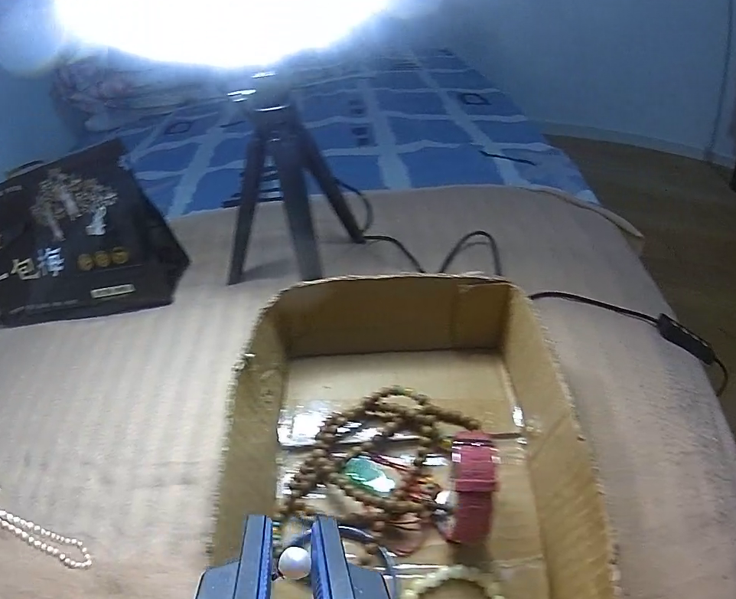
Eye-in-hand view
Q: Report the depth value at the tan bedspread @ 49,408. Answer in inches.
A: Depth: 12.6 inches.
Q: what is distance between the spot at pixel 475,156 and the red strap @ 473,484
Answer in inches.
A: Somewhere around 21.0 inches.
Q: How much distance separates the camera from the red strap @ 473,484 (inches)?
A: The camera is 7.8 inches from the red strap @ 473,484.
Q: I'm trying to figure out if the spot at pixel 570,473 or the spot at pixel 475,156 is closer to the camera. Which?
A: Going with the spot at pixel 570,473.
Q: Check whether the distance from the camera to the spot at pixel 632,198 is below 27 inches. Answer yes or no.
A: No.
